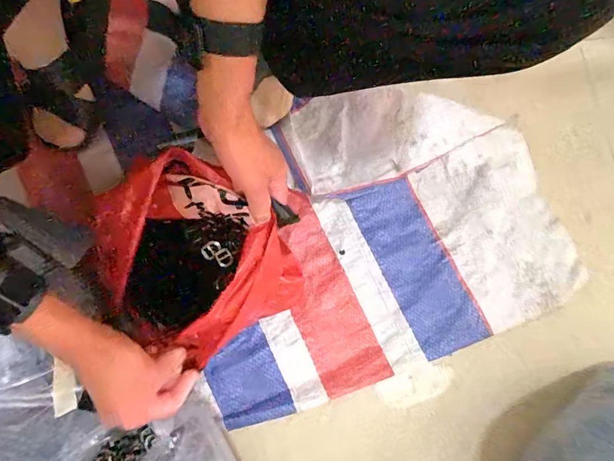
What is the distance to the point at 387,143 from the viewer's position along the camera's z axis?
50.1 centimetres

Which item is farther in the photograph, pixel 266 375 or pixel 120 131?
pixel 120 131

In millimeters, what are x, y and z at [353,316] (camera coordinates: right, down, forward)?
(54, 100, 487)

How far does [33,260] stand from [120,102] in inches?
10.93

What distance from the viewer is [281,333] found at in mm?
474

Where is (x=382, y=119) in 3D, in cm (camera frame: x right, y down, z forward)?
(9.0, -13.4, 50.4)

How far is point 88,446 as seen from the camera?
1.242 ft

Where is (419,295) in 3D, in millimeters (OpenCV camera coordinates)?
(137, 78, 508)

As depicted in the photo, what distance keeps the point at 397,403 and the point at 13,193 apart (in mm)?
480

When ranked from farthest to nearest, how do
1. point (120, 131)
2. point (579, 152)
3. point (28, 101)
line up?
point (579, 152)
point (120, 131)
point (28, 101)

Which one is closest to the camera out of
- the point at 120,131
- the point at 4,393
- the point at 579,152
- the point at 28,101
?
the point at 4,393

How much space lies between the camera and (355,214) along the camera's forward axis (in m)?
0.52

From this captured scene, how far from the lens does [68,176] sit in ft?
1.57

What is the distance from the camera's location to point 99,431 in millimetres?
382

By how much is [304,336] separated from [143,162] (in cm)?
29.6

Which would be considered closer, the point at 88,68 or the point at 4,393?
the point at 4,393

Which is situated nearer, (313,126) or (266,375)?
(266,375)

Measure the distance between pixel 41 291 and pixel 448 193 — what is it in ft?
1.49

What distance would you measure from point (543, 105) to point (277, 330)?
50.4cm

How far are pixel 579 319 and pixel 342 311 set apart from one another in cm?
28.3

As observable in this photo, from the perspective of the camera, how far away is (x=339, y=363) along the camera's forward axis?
0.47 meters

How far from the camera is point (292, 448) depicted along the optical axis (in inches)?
18.12

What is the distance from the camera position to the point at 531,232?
21.14 inches
